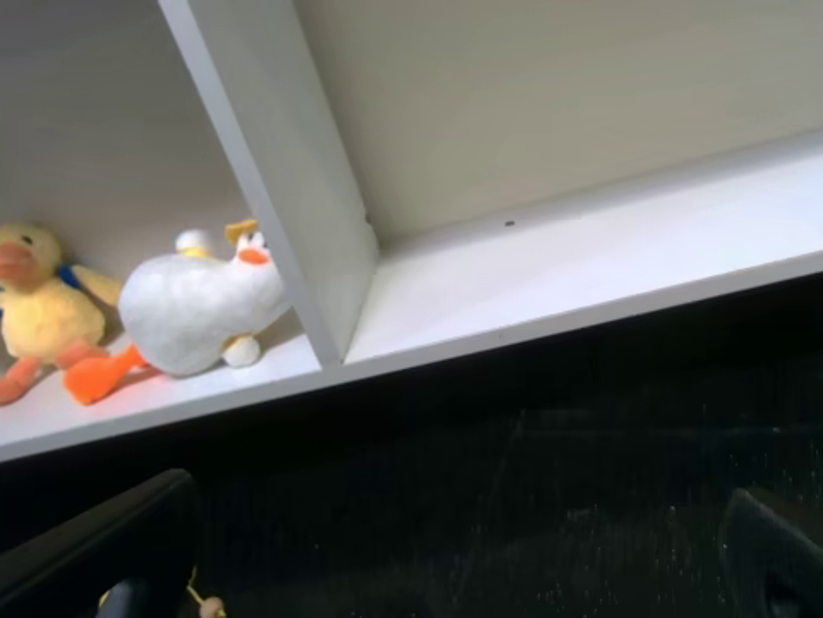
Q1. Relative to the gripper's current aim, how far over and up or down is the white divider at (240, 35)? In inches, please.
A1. 4.9 inches to the left and 2.5 inches up

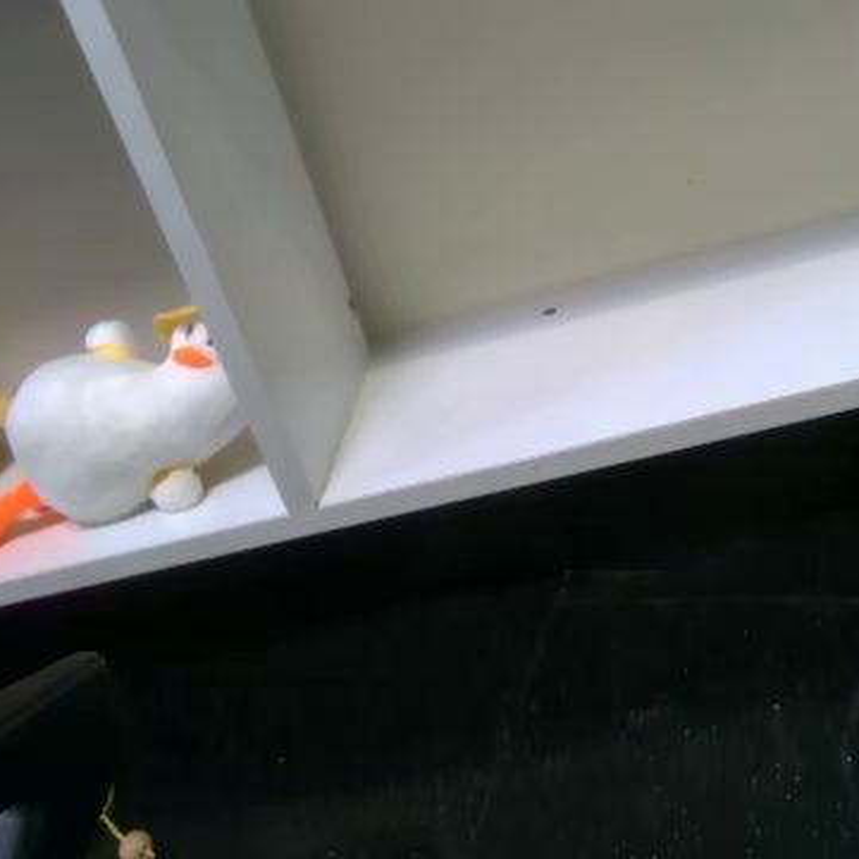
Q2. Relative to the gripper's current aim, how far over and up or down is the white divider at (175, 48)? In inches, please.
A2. 4.9 inches to the left and 2.5 inches up

